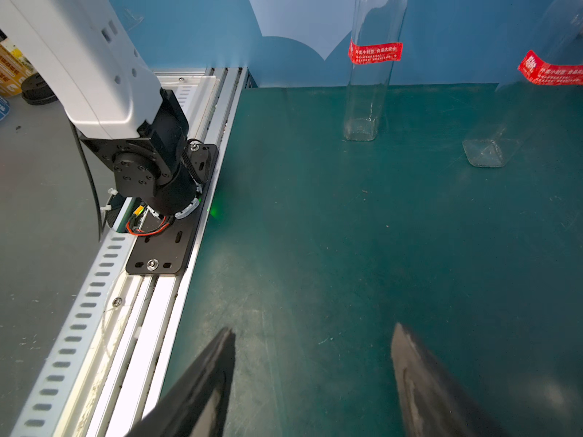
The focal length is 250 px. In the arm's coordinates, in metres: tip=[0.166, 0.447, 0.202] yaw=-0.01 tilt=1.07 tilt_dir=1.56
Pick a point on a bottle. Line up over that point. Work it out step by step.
Bottle: at (375, 46)
Going straight down, the gripper lands at: (308, 371)
Gap right in the picture: about 0.076 m
Gap up in the picture: about 0.299 m
Picture right, in the arm's axes = (cos(yaw), sin(yaw)) = (cos(-0.01), sin(-0.01)) = (1.000, -0.010)
Picture up, in the arm's axes = (-sin(yaw), cos(yaw)) = (0.010, 1.000)
Move = gap right * picture right + gap up * picture up = 0.076 * (1.000, -0.010) + 0.299 * (0.010, 1.000) = (0.079, 0.298) m
New position = tip + move = (0.166, 0.447) + (0.079, 0.298) = (0.245, 0.745) m
Length of the move = sqrt(0.079^2 + 0.298^2) = 0.308 m
Lined up before the move (within 0.02 m)? 0.308 >= 0.02, so no
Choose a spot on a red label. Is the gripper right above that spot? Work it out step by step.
Red label: at (543, 73)
Going straight down, the gripper lands at: (308, 371)
Gap right in the picture: about 0.249 m
Gap up in the picture: about 0.244 m
Picture right, in the arm's axes = (cos(yaw), sin(yaw)) = (cos(-0.01), sin(-0.01)) = (1.000, -0.010)
Picture up, in the arm's axes = (-sin(yaw), cos(yaw)) = (0.010, 1.000)
Move = gap right * picture right + gap up * picture up = 0.249 * (1.000, -0.010) + 0.244 * (0.010, 1.000) = (0.251, 0.242) m
New position = tip + move = (0.166, 0.447) + (0.251, 0.242) = (0.417, 0.689) m
Length of the move = sqrt(0.251^2 + 0.242^2) = 0.349 m
Lined up (within 0.02 m)? 0.349 >= 0.02, so no
